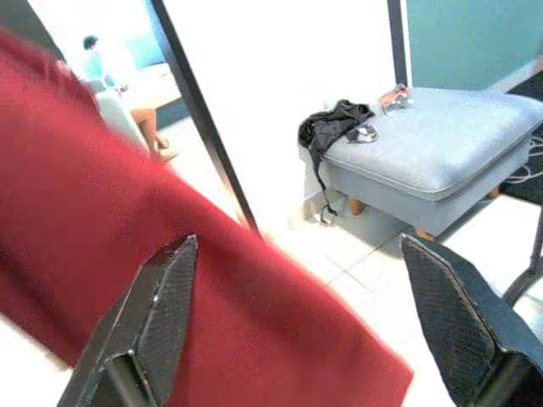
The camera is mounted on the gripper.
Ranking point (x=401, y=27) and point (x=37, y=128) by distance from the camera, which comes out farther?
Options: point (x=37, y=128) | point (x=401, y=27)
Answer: point (x=401, y=27)
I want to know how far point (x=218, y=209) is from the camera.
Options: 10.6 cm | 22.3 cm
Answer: 10.6 cm
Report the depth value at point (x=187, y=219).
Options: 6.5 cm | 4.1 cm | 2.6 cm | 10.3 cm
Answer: 10.3 cm
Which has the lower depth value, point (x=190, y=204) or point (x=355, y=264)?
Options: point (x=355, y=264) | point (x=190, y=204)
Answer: point (x=190, y=204)
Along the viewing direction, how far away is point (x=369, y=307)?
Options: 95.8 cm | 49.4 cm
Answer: 95.8 cm
